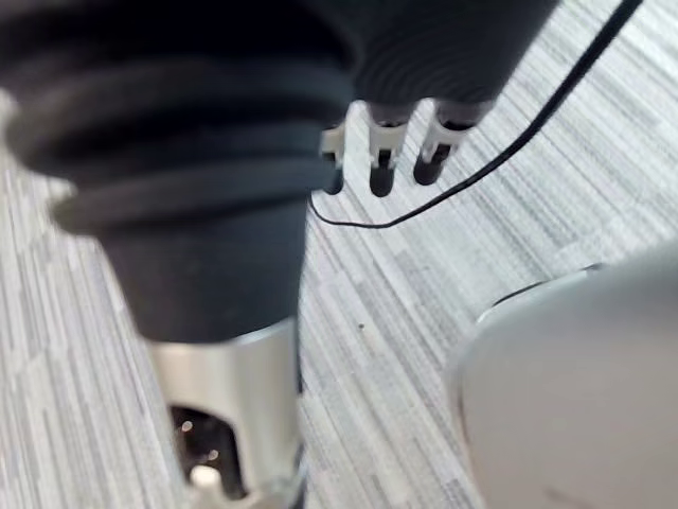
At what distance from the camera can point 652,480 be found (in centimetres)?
12.9

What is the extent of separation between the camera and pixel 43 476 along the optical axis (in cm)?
90.8

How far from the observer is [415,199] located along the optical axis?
62.4cm

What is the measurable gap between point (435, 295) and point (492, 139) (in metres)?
0.306

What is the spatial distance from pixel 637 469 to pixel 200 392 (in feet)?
0.608

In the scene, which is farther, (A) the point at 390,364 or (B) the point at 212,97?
(A) the point at 390,364

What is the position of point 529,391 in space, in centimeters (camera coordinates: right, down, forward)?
(10.8, 6.8, 17.3)

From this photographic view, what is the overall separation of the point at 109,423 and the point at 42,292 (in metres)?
0.543

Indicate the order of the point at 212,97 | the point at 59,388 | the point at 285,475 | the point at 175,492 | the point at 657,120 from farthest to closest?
the point at 59,388 > the point at 175,492 > the point at 657,120 > the point at 285,475 > the point at 212,97

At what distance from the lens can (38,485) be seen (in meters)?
0.912

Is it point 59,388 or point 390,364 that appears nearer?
point 390,364

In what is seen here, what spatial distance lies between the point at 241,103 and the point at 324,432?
0.661 m

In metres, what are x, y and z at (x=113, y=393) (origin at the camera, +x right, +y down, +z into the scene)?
(-0.585, 0.343, 0.852)

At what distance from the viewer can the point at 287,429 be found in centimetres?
6.5

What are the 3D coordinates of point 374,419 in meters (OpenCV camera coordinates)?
(0.080, 0.278, 0.579)

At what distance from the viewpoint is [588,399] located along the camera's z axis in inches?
5.85

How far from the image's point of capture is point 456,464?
516mm

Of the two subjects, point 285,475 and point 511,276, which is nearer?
point 285,475

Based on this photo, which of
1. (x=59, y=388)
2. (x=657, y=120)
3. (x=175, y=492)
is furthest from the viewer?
(x=59, y=388)

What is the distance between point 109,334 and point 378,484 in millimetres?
808

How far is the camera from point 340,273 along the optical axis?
655 millimetres

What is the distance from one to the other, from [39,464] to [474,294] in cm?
129.9

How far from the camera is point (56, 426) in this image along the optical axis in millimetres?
918
